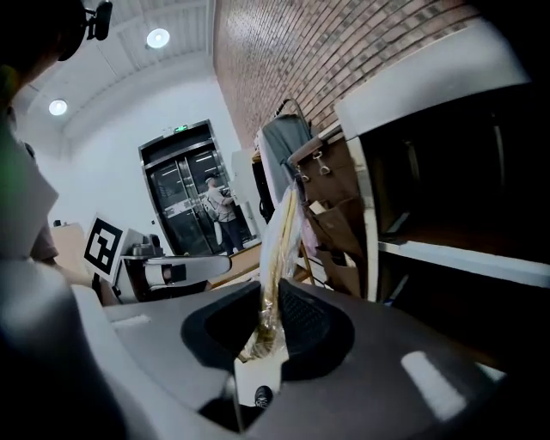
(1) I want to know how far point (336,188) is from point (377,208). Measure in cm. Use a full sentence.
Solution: The distance of point (336,188) from point (377,208) is about 12.7 cm.
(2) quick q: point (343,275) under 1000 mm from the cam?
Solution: Yes
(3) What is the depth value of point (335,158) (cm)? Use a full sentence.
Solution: In this image, the depth of point (335,158) is roughly 28.5 cm.
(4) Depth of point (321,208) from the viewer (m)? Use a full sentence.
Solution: The range from the camera to point (321,208) is 0.348 m.
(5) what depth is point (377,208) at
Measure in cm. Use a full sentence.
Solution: Point (377,208) appears at a camera distance of 22.7 cm.
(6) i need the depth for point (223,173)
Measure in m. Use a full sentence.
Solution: Along the camera's viewing axis, point (223,173) is 3.069 m out.
